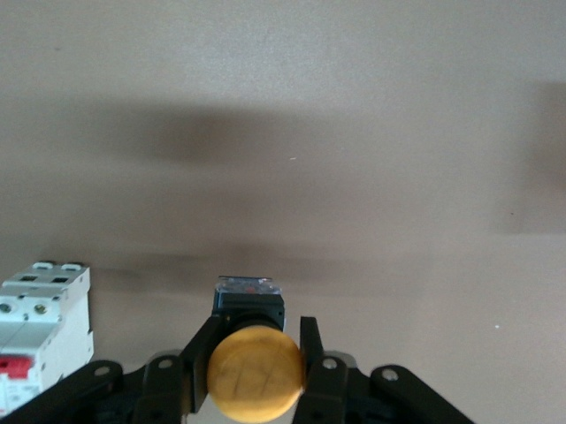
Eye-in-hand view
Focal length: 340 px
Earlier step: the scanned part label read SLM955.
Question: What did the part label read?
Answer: The part label read SLM955.

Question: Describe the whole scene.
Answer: A plain grey-beige surface with soft shadows fills most of the view. Along the bottom, black gripper fingers sit on either side of a round yellowish object, with a dark boxy item just behind it. At the lower left is a white device with a red part.

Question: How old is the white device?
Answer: I can't tell its age from the photo.

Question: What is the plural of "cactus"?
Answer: The plural of "cactus" is "cacti" or "cactuses".

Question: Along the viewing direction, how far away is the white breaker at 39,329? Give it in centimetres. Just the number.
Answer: 18.7

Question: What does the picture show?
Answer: A black robot gripper is at a round, yellowish, wood-like object on a plain grey-beige surface, with a white breaker-like device to the left.

